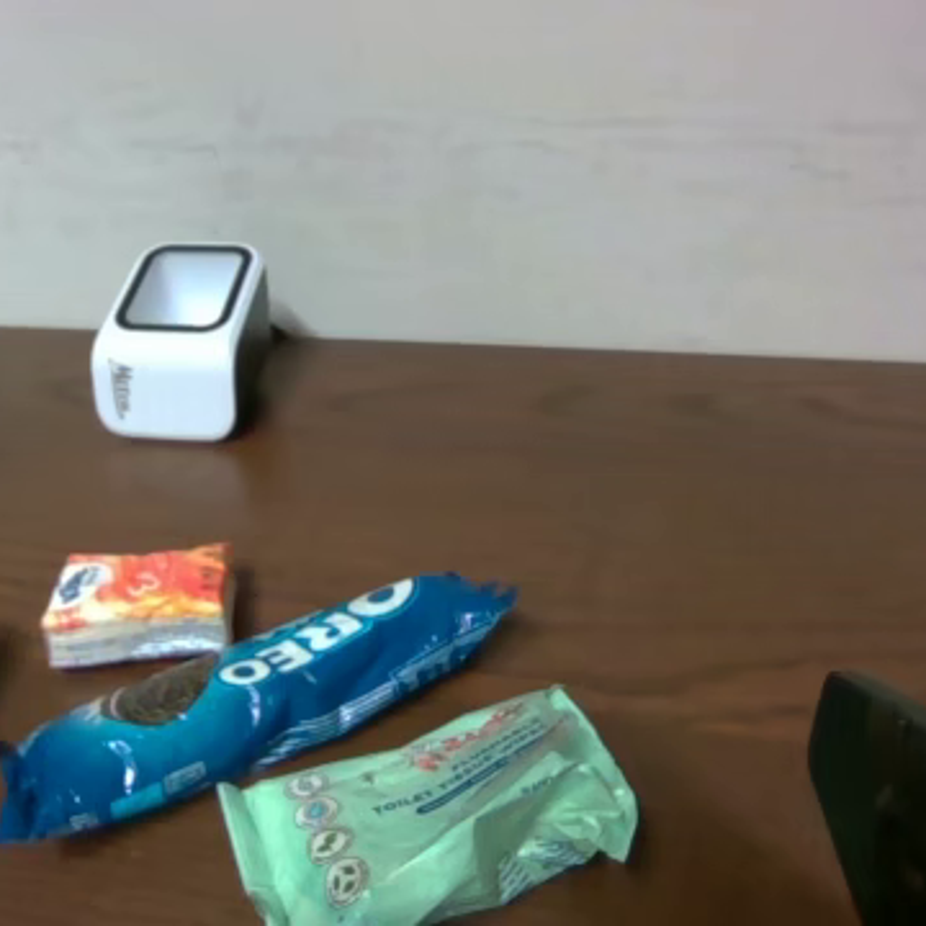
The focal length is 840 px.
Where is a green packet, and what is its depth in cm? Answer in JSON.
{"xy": [410, 834], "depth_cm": 23.5}
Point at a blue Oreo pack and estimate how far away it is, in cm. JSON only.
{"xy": [237, 708], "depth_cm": 28.2}
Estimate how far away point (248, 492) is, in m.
0.45
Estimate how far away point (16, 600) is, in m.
0.38
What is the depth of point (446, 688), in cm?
32.5
